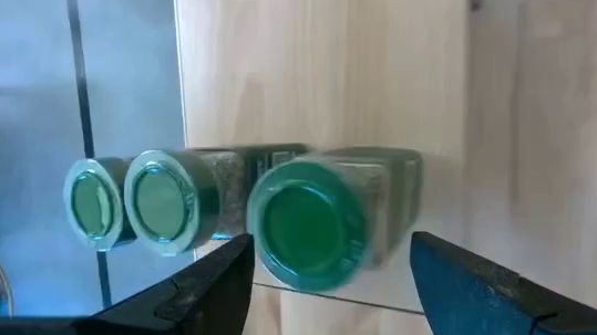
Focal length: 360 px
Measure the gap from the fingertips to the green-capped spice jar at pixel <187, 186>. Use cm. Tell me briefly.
Around 7 centimetres to the green-capped spice jar at pixel <187, 186>.
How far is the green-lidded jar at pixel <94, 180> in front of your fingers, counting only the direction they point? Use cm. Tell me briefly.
Around 6 centimetres to go.
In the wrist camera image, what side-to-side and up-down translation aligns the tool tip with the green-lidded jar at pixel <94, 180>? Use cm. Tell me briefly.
Roughly 11 centimetres to the left and 0 centimetres up.
